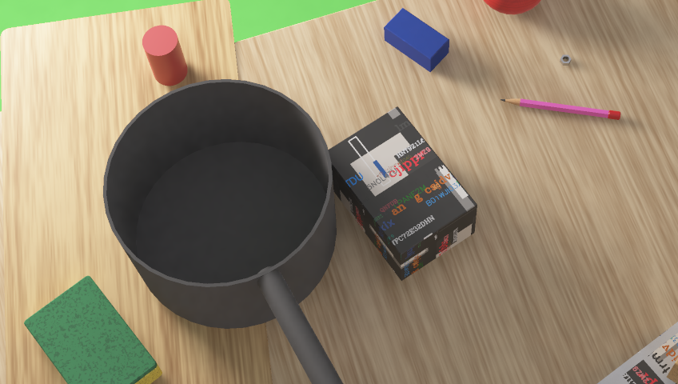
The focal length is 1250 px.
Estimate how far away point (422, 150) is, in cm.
114.2
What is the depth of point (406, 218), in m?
1.113
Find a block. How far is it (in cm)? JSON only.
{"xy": [416, 39], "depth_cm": 123.7}
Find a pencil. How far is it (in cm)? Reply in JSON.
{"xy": [565, 108], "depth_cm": 121.6}
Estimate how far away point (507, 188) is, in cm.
119.2
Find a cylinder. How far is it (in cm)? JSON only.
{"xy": [165, 55], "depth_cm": 120.9}
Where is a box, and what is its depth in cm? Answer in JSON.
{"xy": [401, 193], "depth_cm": 112.4}
